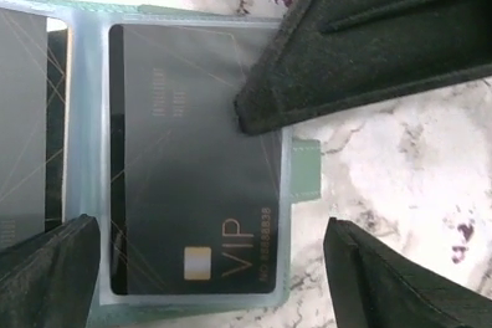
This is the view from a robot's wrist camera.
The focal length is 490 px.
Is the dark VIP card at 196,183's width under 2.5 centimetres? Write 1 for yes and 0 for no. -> 0
